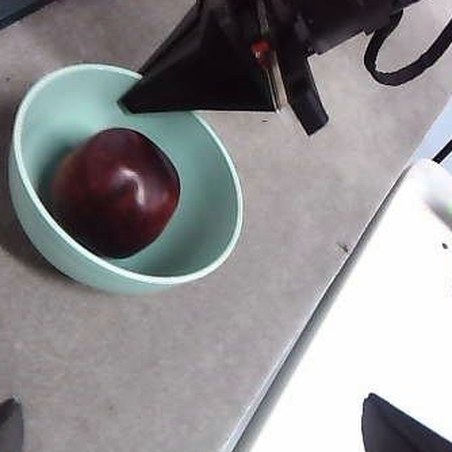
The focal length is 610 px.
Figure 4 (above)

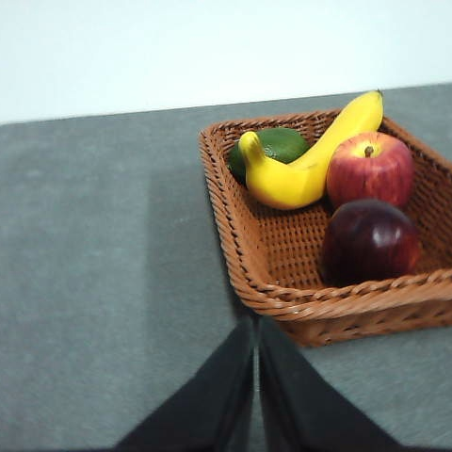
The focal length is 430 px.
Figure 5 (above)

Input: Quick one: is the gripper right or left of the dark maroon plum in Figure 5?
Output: Left
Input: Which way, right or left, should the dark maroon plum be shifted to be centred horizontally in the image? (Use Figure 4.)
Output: Right
